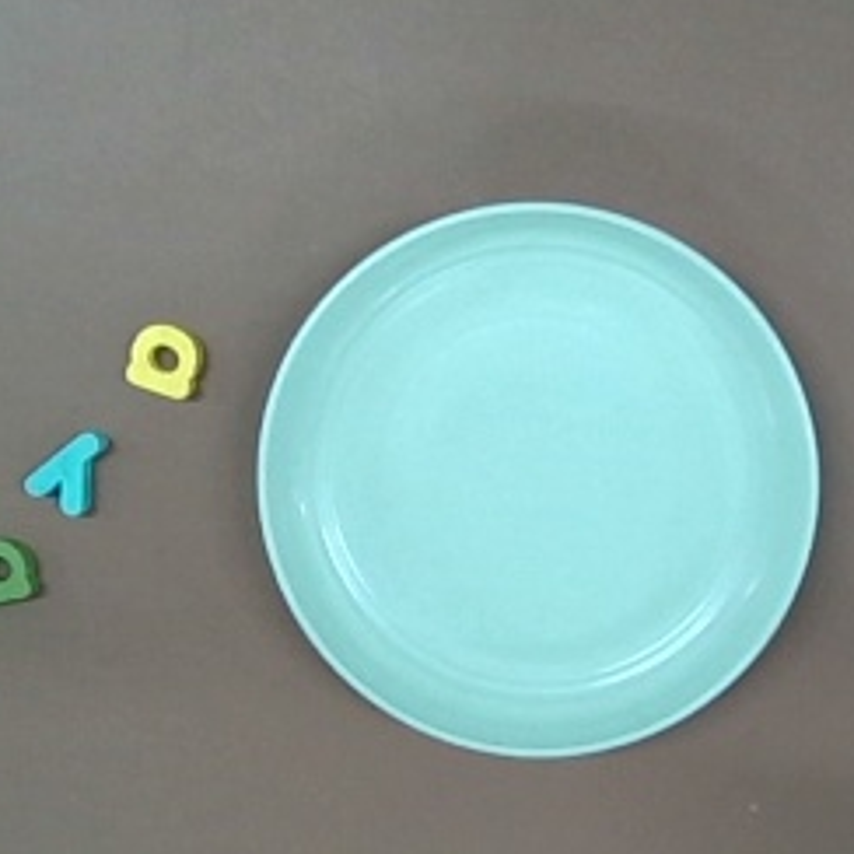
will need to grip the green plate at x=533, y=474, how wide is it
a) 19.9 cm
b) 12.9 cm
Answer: a
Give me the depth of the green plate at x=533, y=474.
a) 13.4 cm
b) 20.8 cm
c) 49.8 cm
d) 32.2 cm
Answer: c
